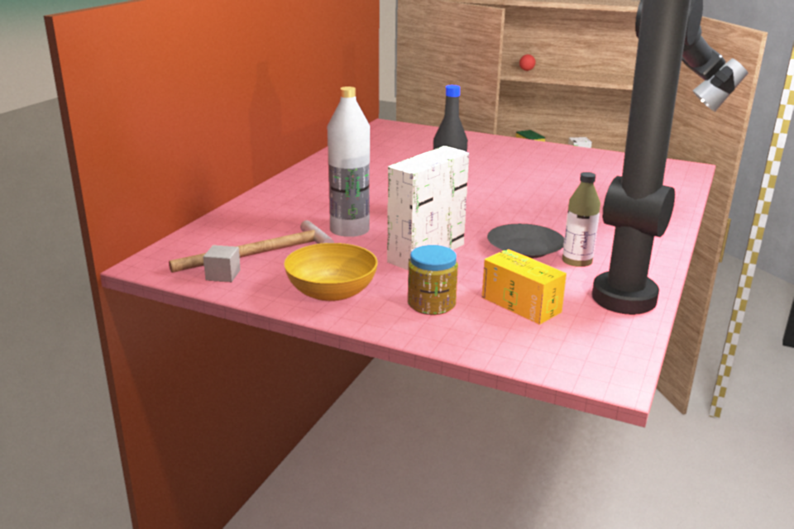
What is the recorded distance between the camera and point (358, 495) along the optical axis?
89.72 inches

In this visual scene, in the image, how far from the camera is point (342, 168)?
164.1 cm

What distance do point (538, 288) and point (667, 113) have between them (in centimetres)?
35.4

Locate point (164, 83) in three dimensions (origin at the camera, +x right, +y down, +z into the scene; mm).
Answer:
(-469, -366, 1595)

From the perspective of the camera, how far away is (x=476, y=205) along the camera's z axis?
1.89 metres

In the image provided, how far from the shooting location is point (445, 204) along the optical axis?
1.58 meters

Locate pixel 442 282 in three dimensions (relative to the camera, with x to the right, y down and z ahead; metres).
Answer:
(0.078, 0.031, 1.372)

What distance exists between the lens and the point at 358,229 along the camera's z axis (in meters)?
1.71

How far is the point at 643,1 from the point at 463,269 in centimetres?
60.0

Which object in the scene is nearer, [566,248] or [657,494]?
[566,248]

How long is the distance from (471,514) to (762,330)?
162.8 centimetres

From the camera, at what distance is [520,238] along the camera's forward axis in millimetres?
1704

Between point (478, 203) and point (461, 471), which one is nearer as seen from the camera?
point (478, 203)

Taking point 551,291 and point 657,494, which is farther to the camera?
point 657,494

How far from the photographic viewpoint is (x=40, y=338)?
3.02m

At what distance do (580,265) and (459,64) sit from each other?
1218 millimetres

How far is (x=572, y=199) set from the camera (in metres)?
1.55
